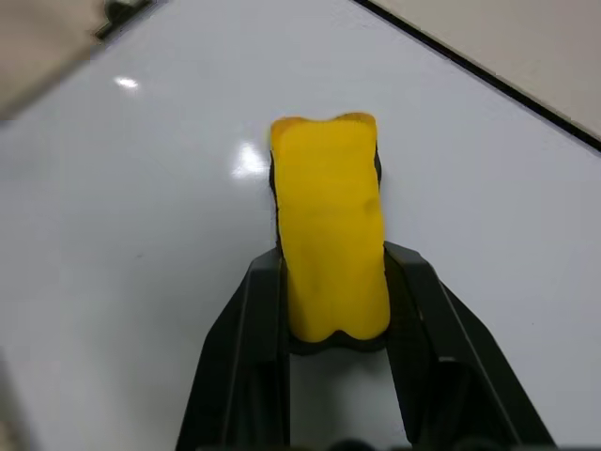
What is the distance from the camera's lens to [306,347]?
0.290ft

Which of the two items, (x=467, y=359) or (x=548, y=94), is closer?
(x=467, y=359)

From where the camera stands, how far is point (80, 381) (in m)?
0.118

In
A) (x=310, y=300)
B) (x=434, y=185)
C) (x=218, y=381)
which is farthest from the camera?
(x=434, y=185)

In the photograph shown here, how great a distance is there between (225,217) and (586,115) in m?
0.134

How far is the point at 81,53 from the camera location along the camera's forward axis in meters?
0.170

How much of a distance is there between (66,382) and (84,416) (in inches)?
0.50

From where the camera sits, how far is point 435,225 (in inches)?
4.80

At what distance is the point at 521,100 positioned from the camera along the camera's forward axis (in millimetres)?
136

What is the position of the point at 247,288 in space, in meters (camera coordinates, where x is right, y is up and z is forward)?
(-0.010, -0.013, 0.078)

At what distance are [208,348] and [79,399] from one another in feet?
0.263

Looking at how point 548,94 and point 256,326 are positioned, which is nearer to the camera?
point 256,326

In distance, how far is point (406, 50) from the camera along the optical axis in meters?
0.148

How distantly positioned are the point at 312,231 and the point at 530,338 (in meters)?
0.073

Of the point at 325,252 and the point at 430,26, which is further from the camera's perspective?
the point at 430,26

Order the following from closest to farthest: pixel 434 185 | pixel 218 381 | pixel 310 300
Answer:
pixel 218 381 < pixel 310 300 < pixel 434 185

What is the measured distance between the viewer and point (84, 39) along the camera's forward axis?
0.563 ft

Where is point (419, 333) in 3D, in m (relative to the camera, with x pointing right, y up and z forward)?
(0.023, -0.020, 0.068)

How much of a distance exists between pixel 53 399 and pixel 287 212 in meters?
0.097

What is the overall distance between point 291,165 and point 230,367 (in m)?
0.060

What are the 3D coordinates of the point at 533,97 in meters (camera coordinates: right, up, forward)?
(0.089, 0.048, 0.136)

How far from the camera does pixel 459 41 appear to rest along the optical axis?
14.8 centimetres

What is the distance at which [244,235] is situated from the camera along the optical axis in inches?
5.04
